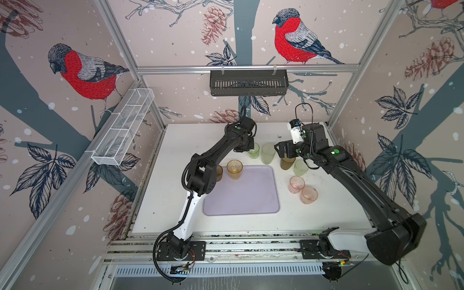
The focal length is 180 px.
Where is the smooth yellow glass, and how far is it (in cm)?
(234, 167), 98.1 cm
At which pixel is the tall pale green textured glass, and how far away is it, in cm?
(267, 153), 93.1 cm
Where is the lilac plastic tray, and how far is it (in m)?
(243, 190), 0.917 m
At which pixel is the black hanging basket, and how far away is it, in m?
(261, 82), 1.077 m
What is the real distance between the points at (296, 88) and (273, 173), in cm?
52.8
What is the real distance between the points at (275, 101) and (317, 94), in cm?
26.3
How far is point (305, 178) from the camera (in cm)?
96.9
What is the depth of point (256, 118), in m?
1.23
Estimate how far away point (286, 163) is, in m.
0.96
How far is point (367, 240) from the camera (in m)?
0.46
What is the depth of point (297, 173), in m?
0.97
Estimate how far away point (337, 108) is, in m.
1.14
